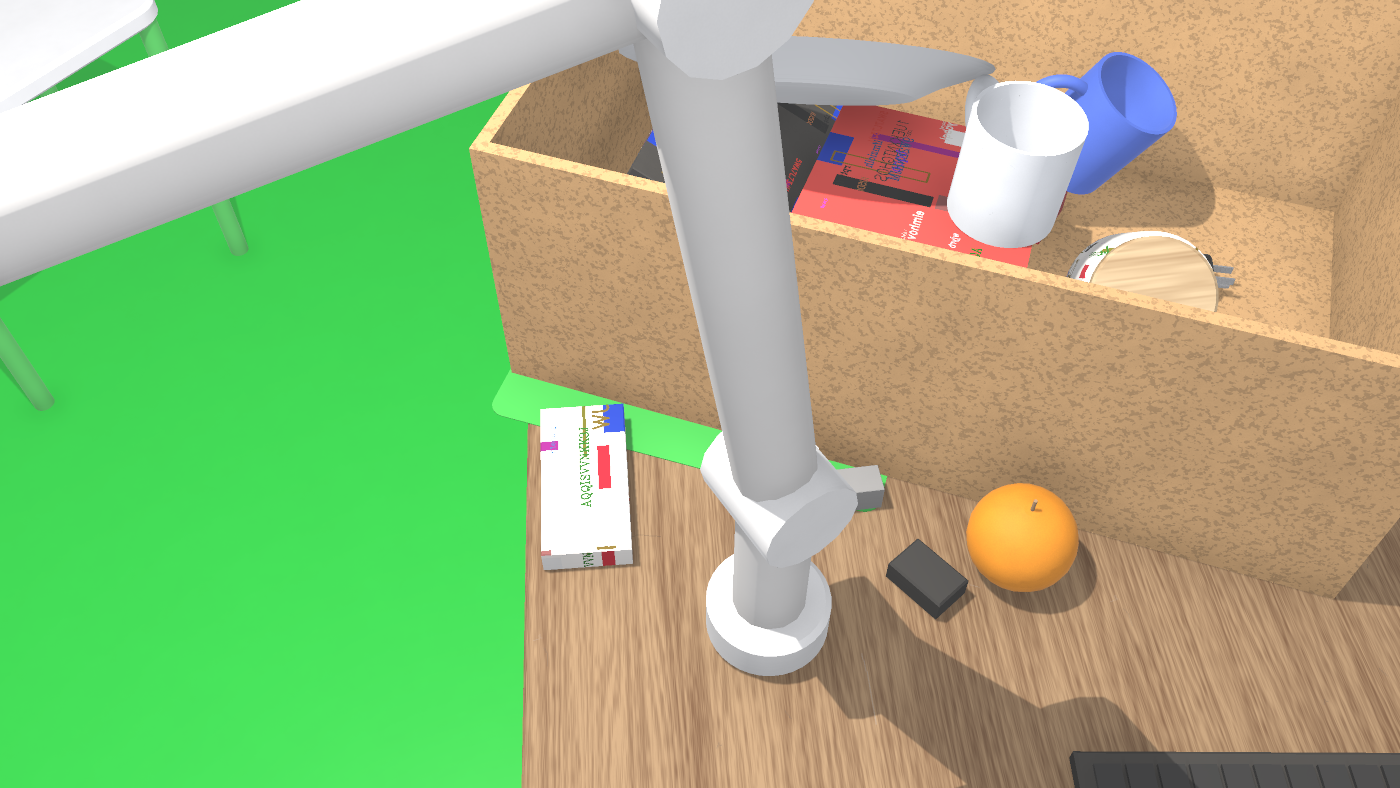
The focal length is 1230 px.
For the log: distance between the box near <584, 488> and point <982, 47> (cm)?
Looks like 51.8 cm.
Is the gap between the camera and the block near <926, 578> smaller than 50 cm?
no
What depth would a depth sensor at the camera report for point <668, 170> (cm)?
Roughly 45.9 cm from the viewpoint.
how far is it the block near <926, 578> to point <239, 295>
I need it in cm.
Looks like 144.2 cm.
What's the depth of the box near <584, 488> in this frame (cm)?
Close to 84.9 cm.
Please report the distance between the lens and the mug near <1107, 124>. I need it in cm.
Its depth is about 92.7 cm.
I want to know how far point <1044, 260> is from the camera. I need it in cm.
It's roughly 101.1 cm from the lens.
Point <961, 364> or point <982, 47>: which one is farther away from the camera?
Point <982, 47>, by depth.
